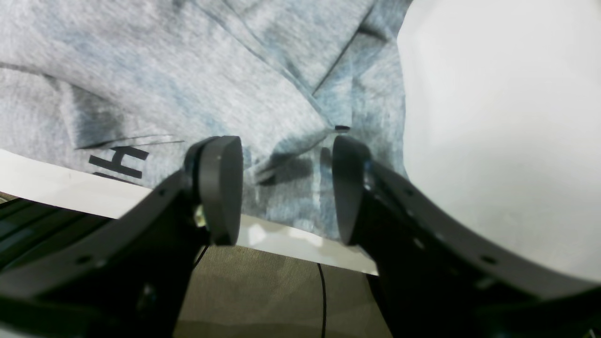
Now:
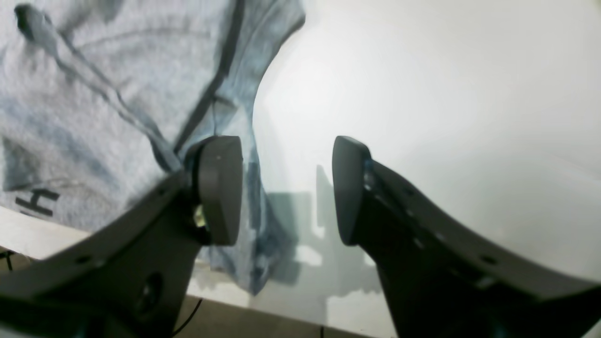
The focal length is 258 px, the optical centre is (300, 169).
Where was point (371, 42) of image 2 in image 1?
out of view
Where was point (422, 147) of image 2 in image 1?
[446, 58]
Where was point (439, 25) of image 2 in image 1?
out of view
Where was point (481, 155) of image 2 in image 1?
[518, 71]
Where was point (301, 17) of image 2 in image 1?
out of view
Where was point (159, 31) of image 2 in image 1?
out of view
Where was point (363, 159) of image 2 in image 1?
on the gripper
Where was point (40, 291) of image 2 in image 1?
on the gripper
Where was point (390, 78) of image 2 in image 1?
out of view
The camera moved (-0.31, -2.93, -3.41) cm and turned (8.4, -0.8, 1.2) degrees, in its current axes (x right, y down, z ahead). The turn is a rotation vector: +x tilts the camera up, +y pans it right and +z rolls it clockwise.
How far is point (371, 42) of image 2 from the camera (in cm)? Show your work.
Same point in image 1: out of view, so can't triangulate
Depth by eye ≈ 18.5 cm
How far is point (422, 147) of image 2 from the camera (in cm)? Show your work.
Same point in image 1: (446, 58)
Lens distortion: small
Corrected for the turn = (446, 58) rotated by (-8.4, 0.8, -1.2) degrees = (441, 97)
Parallax in y = 97 − 147 = -50 px
Pixels from centre = 97 − 169 = -72 px
Depth = (focal length × move down − pixels from centre × move ahead) / parallax = (258 × (-2.93) − (-72) × (-3.41)) / (-50) = (-755.94 − 245.52) / (-50) = -1001.46 / (-50) = 20.0 cm
